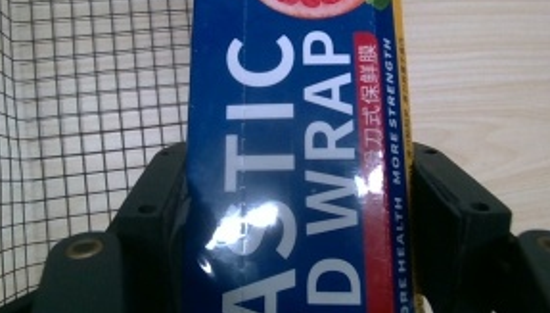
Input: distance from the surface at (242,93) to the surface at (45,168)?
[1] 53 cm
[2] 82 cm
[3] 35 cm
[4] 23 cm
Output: 4
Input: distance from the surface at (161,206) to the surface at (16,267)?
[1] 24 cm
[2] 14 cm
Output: 1
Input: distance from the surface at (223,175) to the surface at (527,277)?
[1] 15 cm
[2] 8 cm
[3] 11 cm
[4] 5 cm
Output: 4
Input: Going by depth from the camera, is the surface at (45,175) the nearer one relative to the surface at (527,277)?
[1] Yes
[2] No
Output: 2
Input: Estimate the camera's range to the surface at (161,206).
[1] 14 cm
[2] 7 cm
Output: 2
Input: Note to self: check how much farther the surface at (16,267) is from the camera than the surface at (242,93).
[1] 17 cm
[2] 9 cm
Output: 1
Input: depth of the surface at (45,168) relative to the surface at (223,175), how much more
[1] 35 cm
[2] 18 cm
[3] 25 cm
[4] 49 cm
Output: 2
